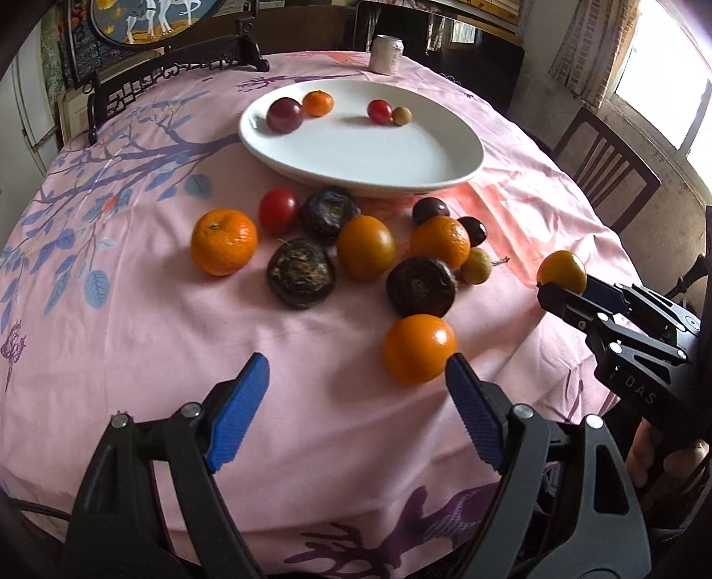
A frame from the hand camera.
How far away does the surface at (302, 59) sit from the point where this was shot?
Approx. 48.8 cm.
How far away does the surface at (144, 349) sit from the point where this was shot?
Approx. 12.9 cm.
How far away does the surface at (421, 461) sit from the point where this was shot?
Approx. 11.5 cm.
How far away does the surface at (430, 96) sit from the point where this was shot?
Approx. 39.5 cm.
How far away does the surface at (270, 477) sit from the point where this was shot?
Approx. 10.4 cm.
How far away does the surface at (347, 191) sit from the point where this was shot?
Approx. 18.7 cm.
